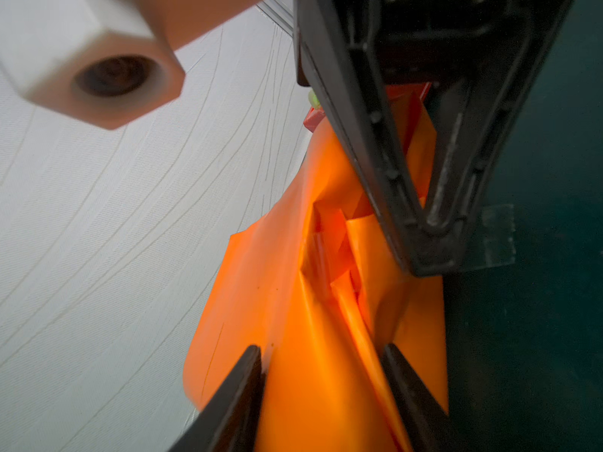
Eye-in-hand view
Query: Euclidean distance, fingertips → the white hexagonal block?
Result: 0.109 m
